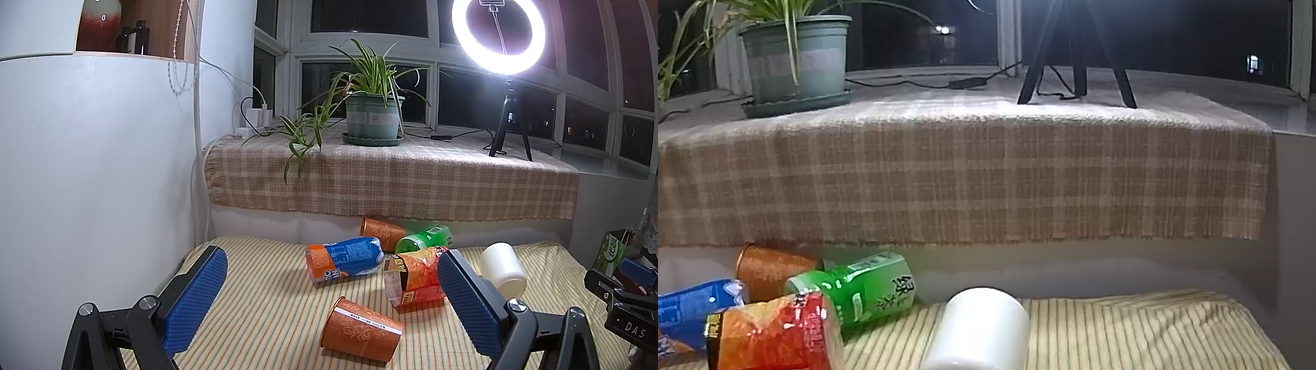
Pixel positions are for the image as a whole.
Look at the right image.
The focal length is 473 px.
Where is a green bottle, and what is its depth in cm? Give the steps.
Location: (860, 291)
Endpoints: (845, 264), (861, 327)
Apparent size = sqrt((861 - 845)^2 + (327 - 264)^2) = 65 px
Real size ≈ 6.1 cm
Depth = focal length * real size / apparent size = 473 * 6.1 / 65 = 44.4 cm
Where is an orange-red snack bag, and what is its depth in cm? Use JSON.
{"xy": [776, 348], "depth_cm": 30.5}
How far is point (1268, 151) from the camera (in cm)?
42.0
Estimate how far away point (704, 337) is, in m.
0.38
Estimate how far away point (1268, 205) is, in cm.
45.2
